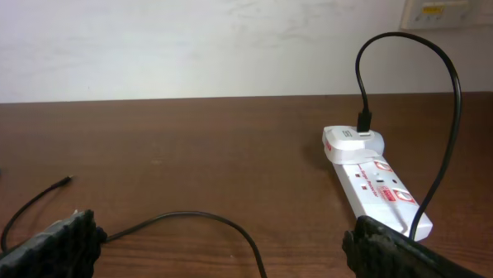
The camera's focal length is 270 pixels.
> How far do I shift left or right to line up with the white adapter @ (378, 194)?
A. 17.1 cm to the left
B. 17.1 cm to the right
B.
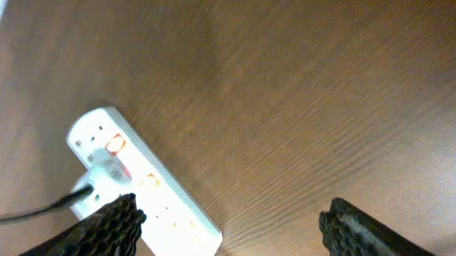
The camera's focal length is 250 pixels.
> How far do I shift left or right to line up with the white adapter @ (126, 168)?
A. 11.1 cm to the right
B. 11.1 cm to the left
B.
